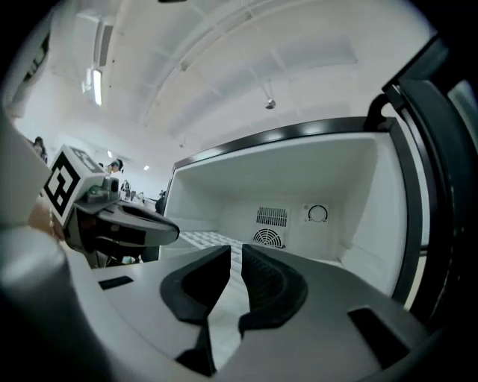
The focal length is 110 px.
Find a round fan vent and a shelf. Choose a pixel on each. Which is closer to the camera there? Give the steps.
Round fan vent: at (270, 237), depth ~ 28.4 cm
Shelf: at (200, 239), depth ~ 25.7 cm
Comparison: 25.7 < 28.4
Closer to the camera: shelf
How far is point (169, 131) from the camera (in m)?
3.150
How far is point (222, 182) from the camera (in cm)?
28.2
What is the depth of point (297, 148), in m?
0.108
